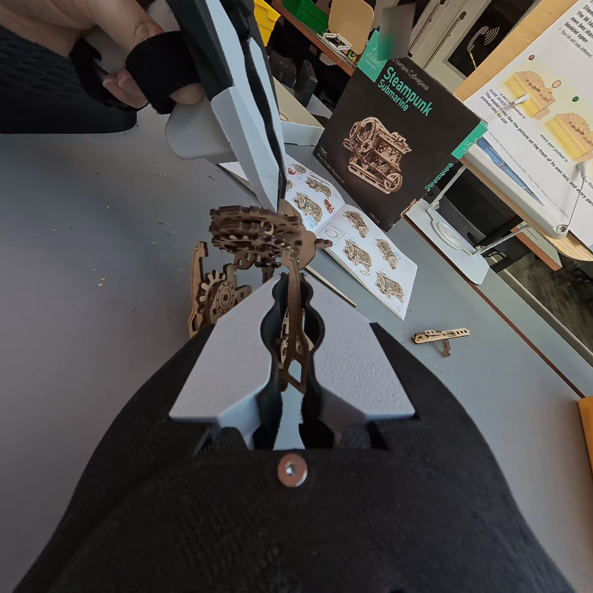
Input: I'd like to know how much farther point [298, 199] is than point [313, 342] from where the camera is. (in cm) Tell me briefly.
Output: Depth-wise, point [298, 199] exceeds point [313, 342] by 19.9 centimeters.
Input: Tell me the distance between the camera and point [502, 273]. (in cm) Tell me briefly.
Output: The camera depth at point [502, 273] is 323.6 centimeters.
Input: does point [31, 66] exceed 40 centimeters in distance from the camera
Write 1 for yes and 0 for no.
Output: 0
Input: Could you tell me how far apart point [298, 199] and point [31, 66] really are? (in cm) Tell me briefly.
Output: Point [298, 199] and point [31, 66] sit about 25.7 centimeters from each other.
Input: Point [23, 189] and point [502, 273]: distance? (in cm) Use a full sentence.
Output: Taking depth into account, point [23, 189] and point [502, 273] are 420.5 centimeters apart.
